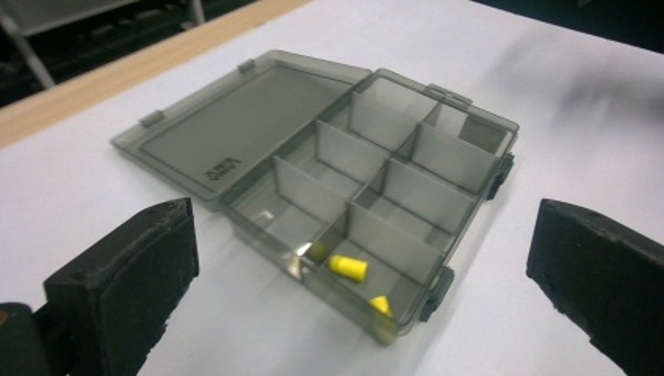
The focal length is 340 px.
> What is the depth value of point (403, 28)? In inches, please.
18.0 inches
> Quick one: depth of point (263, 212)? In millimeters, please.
251 millimeters
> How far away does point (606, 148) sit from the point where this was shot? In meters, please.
0.321 meters
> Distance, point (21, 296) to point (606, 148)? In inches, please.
18.8 inches
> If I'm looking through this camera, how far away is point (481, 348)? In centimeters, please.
20.0 centimeters
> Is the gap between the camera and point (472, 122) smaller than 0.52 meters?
yes
